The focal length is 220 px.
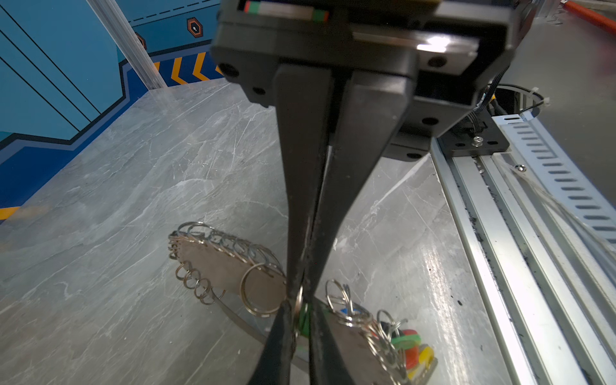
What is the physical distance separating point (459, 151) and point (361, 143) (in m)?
0.269

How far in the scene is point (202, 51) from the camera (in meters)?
0.626

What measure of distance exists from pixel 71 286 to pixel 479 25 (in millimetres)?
422

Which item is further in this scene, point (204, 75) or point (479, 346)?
point (204, 75)

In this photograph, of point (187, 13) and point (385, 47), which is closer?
point (385, 47)

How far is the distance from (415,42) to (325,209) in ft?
0.195

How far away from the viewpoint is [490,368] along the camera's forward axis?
0.499ft

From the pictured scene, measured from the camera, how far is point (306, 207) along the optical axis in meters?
0.077

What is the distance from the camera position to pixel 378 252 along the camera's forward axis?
21.7 centimetres

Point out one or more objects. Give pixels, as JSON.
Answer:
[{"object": "tan keyring", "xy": [226, 266]}, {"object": "green key", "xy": [303, 321]}]

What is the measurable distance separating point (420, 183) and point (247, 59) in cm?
24.5

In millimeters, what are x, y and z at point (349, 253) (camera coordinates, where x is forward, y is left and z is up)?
(222, -51, -63)

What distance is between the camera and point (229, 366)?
0.182 meters

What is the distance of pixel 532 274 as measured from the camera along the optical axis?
18.4 cm

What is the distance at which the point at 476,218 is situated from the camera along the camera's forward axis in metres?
0.223

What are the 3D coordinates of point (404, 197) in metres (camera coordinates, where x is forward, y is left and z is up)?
(0.250, -0.120, -0.010)

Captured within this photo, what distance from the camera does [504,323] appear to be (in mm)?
167

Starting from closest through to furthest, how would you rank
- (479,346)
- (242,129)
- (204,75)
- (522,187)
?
(479,346)
(522,187)
(242,129)
(204,75)
